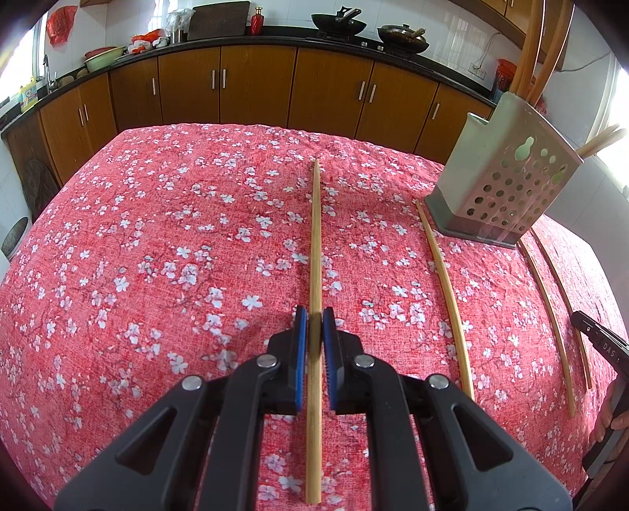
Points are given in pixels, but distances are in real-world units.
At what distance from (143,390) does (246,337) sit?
0.219ft

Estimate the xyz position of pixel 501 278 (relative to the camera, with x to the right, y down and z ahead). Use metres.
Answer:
(0.180, 0.021, 0.179)

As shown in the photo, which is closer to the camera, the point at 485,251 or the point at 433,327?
the point at 433,327

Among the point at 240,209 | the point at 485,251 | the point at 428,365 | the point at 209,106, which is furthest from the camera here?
the point at 209,106

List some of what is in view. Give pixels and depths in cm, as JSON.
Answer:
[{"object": "red floral tablecloth", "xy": [157, 236], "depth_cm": 14.8}, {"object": "perforated chopstick holder", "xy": [507, 181], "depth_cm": 14.9}]

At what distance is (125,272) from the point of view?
125 mm

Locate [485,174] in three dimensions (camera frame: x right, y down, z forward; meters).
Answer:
(0.137, -0.065, 0.148)

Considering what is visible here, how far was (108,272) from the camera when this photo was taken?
12.2 centimetres

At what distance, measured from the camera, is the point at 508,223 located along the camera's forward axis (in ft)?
0.615

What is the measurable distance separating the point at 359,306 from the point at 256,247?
0.249 feet

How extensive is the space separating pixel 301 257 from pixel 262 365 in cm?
9.2

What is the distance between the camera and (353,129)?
1198mm

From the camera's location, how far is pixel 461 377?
115mm

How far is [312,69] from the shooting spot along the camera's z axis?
3.023ft

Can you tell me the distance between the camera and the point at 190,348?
0.108 metres

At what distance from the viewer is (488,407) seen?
10.4 cm

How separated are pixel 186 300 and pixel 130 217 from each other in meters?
0.101

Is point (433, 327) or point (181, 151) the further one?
point (181, 151)
